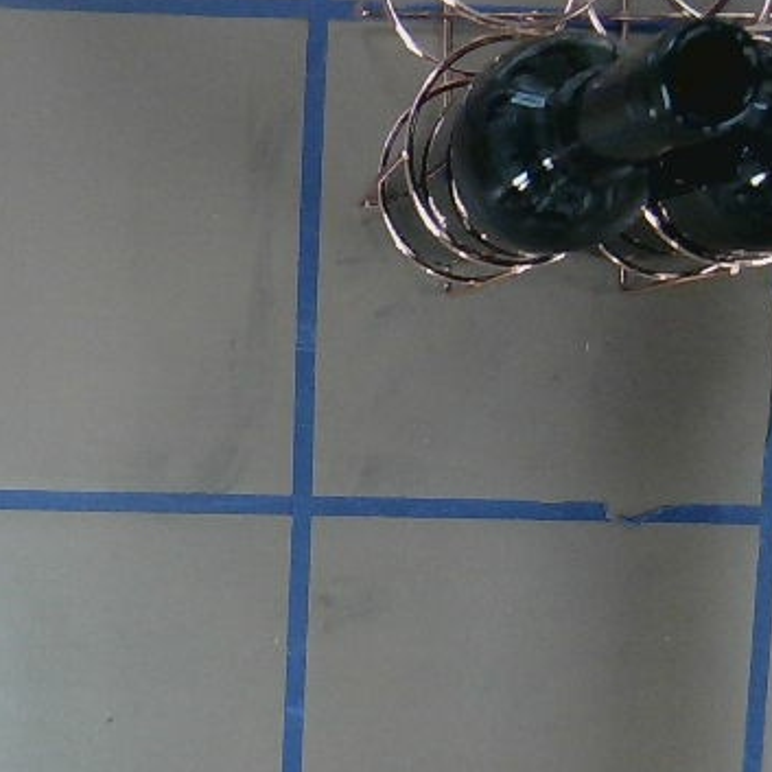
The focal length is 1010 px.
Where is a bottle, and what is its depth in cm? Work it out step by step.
Pixel: (560, 127)
Edges: (596, 36), (614, 232)
Span in pixels = √((614 − 596)² + (232 − 36)²) = 197 px
Physical span ≈ 6.3 cm
Depth = focal length × physical span ÷ span in pixels = 1010 × 6.3 ÷ 197 = 32.3 cm
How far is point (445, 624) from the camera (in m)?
0.51
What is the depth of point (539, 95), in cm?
32.1
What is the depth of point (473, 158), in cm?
33.6
